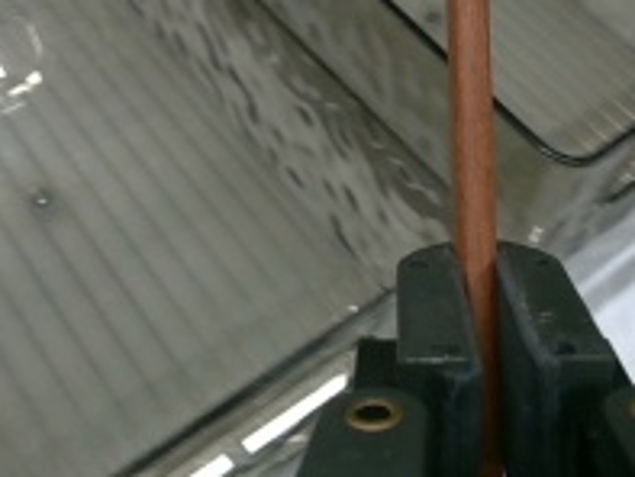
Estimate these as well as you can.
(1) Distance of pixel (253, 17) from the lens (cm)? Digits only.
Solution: 21.9
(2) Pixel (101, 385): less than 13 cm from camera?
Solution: No
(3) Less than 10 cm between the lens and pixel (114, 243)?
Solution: No
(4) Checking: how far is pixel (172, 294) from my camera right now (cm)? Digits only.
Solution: 24.0
